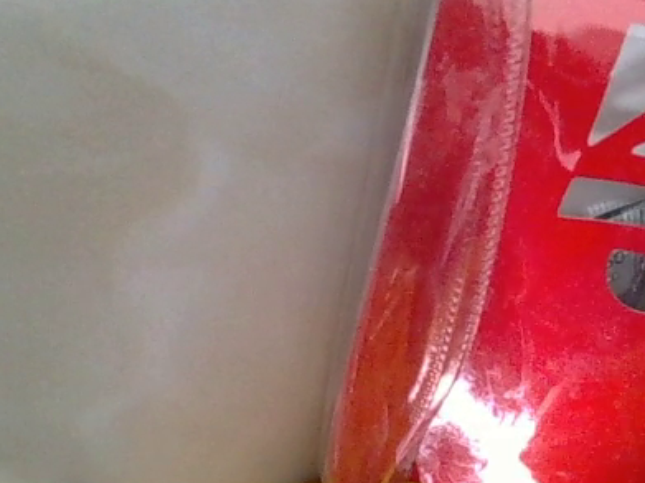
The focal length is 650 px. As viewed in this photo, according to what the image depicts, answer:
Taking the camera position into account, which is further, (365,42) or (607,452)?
(607,452)

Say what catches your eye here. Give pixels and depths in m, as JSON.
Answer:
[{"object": "red packet", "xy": [604, 299], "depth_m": 0.075}]

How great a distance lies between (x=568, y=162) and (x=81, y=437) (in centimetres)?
6.0

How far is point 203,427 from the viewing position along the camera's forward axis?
76 mm

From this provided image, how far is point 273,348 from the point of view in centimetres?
7.3

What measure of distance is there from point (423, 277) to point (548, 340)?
0.019 metres

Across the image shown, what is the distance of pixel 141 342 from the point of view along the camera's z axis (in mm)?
68

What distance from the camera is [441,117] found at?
6.4 centimetres

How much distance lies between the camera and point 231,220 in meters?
0.065

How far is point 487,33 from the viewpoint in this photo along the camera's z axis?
6.1 cm

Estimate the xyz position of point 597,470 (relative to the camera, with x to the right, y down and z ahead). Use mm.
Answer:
(39, 32, 87)

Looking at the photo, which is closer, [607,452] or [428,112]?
[428,112]

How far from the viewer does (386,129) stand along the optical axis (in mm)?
65

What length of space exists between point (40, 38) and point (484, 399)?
0.202ft

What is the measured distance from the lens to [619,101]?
0.213 ft

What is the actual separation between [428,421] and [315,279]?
24mm

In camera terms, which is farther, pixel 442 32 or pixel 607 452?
pixel 607 452

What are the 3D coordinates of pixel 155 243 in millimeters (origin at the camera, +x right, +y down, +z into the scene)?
(-16, 0, 64)
